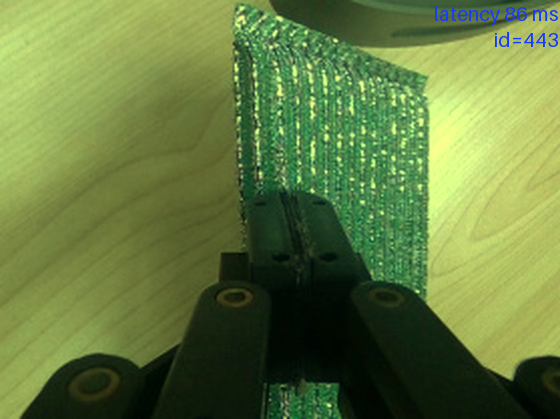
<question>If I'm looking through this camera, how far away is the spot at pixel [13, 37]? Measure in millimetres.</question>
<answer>157</answer>
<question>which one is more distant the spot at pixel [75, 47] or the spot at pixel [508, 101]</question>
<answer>spot at pixel [508, 101]</answer>
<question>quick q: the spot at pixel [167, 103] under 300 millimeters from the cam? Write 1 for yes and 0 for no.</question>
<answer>1</answer>
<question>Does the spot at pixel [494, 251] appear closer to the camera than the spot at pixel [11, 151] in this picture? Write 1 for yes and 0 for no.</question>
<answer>0</answer>
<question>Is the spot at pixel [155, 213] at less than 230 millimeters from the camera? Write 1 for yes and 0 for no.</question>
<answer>1</answer>
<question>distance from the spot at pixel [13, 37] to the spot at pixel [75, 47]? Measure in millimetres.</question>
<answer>22</answer>
